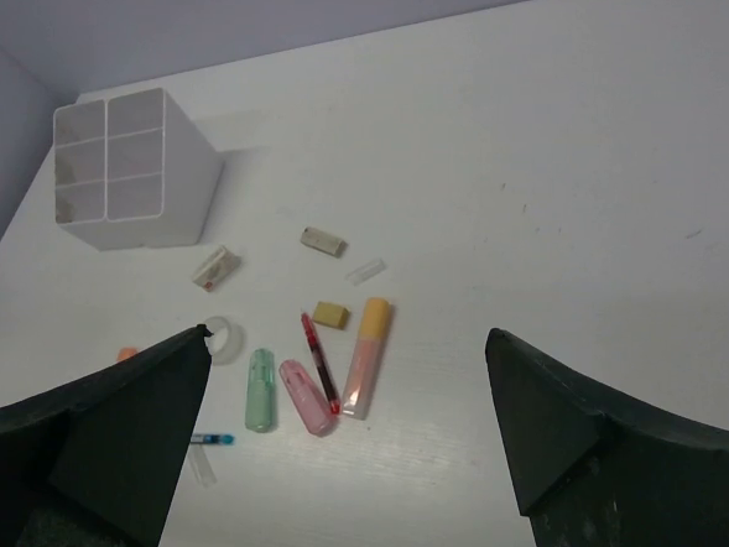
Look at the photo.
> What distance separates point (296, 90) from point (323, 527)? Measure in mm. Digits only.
569
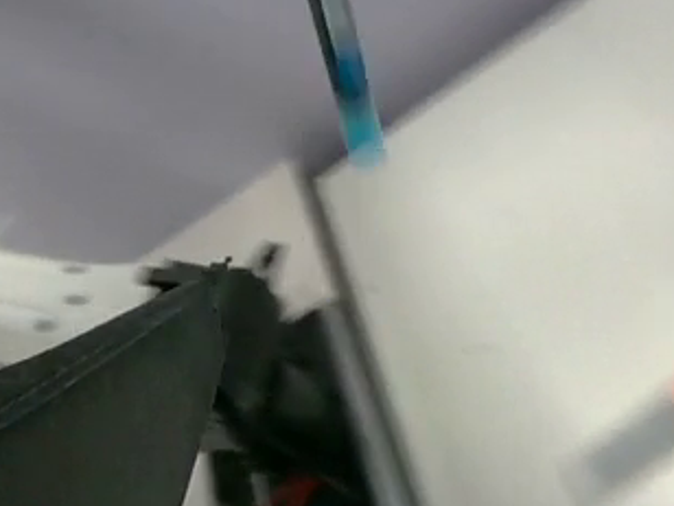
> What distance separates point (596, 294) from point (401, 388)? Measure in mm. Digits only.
139
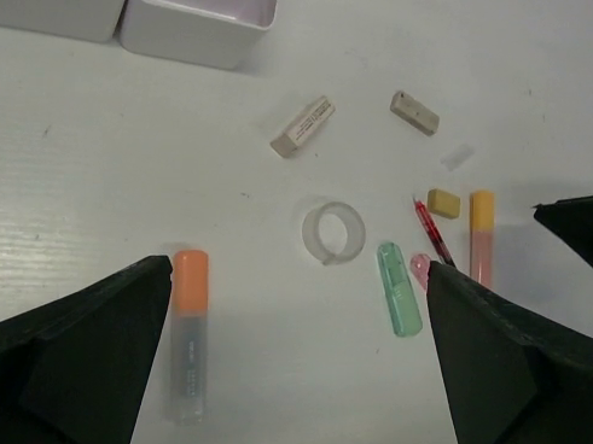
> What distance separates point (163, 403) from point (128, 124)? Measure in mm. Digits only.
195
